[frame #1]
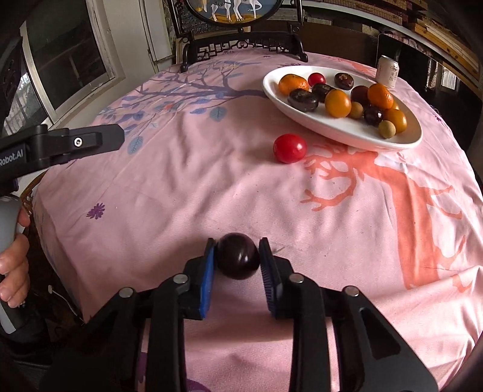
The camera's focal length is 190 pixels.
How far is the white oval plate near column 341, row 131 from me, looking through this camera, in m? 0.148
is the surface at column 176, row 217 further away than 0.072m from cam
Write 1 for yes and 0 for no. 1
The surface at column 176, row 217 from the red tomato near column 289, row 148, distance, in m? 0.116
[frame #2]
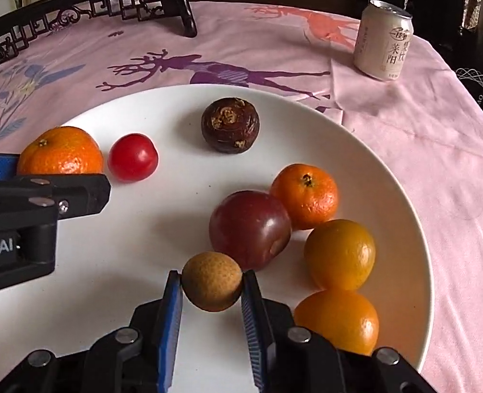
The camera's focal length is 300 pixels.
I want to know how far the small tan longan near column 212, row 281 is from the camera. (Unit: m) 0.107
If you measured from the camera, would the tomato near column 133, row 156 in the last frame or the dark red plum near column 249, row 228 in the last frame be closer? dark red plum
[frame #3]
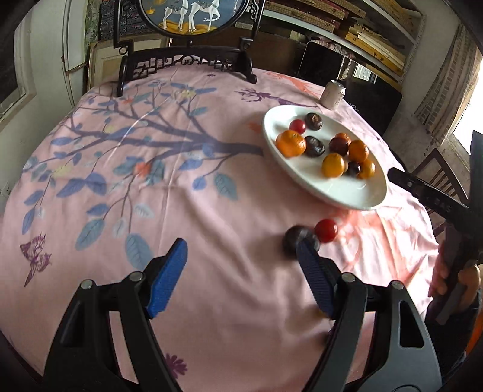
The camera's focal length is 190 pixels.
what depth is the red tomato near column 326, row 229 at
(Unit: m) 0.191
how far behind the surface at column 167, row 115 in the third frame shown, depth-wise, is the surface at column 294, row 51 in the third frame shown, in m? 0.621
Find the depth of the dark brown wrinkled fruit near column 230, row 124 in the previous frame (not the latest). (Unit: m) 0.192
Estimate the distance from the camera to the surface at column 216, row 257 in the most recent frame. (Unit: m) 0.170
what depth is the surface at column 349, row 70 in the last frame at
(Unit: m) 1.914
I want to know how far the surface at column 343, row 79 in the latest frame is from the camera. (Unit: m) 2.034
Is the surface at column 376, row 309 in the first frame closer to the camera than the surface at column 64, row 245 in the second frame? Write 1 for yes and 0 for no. 1
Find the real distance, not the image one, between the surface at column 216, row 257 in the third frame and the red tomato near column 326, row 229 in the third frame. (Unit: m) 0.123
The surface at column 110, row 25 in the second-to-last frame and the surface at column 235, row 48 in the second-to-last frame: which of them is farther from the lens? surface at column 110, row 25 in the second-to-last frame
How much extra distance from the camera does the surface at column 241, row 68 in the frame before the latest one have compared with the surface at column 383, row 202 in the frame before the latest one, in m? 0.136
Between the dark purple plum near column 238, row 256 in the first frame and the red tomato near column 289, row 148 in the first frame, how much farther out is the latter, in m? 0.055
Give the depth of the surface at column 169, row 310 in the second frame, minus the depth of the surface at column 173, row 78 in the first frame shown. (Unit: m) -0.341
